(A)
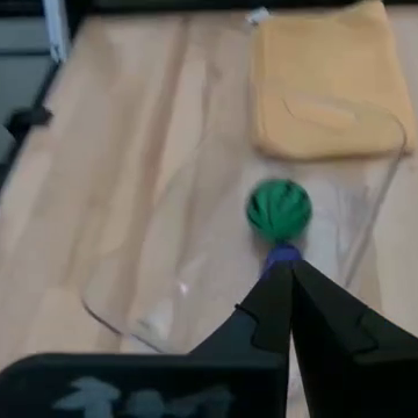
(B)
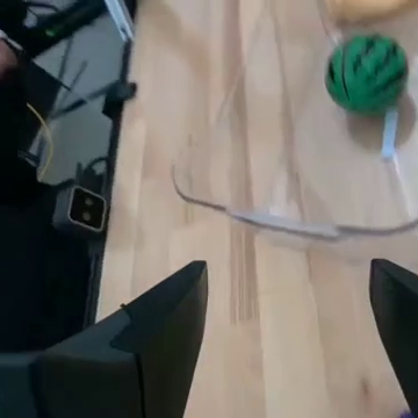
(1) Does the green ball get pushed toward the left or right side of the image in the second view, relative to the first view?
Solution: right
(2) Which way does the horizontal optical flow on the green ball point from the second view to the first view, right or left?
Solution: left
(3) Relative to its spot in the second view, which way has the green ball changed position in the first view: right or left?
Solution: left
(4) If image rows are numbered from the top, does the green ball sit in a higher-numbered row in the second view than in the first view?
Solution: no
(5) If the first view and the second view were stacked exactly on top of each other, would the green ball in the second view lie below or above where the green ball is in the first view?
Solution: above
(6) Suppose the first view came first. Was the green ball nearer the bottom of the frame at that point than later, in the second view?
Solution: yes
